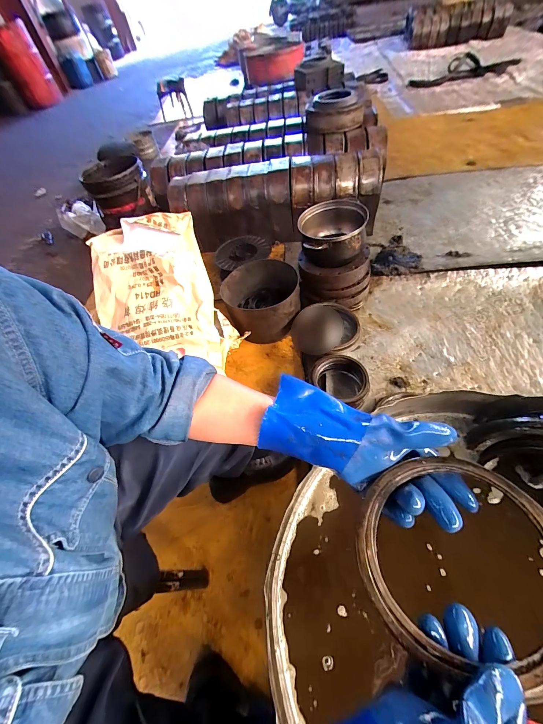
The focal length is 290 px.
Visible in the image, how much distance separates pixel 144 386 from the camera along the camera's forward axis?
0.31 m

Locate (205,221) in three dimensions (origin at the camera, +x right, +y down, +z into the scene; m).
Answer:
(-0.295, -0.632, 1.301)

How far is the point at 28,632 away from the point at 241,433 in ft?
0.73

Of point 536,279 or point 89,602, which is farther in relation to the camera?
point 536,279

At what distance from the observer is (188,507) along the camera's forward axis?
29.38 inches

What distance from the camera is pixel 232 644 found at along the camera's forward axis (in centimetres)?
57.9

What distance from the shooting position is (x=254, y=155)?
4.465 feet

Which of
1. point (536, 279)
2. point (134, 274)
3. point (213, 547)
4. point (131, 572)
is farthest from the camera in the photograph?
point (536, 279)

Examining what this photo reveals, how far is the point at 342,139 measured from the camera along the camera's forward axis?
1.43 metres

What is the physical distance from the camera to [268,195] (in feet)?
4.04

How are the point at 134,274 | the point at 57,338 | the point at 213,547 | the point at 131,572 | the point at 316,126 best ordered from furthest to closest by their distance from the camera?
the point at 316,126 > the point at 134,274 > the point at 213,547 > the point at 131,572 > the point at 57,338

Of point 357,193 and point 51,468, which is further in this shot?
point 357,193

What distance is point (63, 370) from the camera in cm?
23.0

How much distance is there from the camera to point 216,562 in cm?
67.0

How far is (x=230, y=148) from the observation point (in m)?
1.47

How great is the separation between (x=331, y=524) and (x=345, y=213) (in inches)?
37.34

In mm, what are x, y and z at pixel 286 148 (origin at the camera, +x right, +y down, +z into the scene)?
(73, -1020, 1382)

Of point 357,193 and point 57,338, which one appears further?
point 357,193

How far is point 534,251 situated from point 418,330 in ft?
2.32

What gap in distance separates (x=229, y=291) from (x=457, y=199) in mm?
1288

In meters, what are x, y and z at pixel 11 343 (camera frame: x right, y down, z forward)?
(-0.177, -0.012, 0.197)

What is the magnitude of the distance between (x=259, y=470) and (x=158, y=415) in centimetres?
44.0

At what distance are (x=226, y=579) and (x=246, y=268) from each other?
90.7cm
